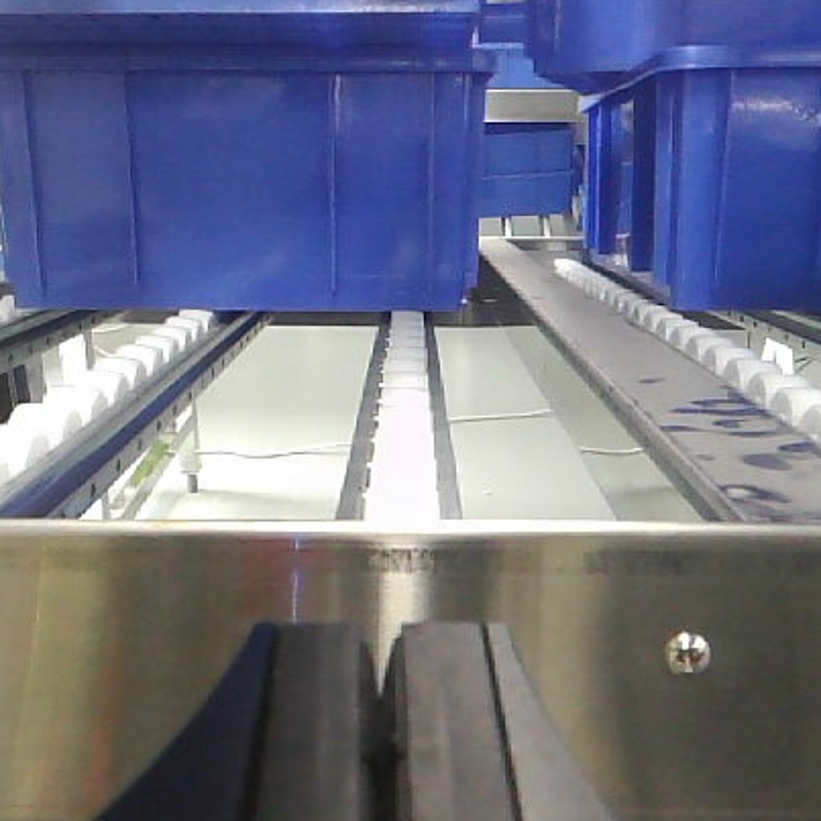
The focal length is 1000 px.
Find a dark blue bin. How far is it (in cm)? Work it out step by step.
Position in the image: (718, 149)
Endpoints: (811, 49), (811, 310)
Size in pixels = 310 − 49 = 261 px
Actual size ≈ 16.8 cm
Depth = focal length × actual size / size in pixels = 1000 × 16.8 / 261 = 64.4 cm
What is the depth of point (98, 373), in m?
0.484
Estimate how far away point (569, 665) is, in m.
0.211
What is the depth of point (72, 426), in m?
0.391
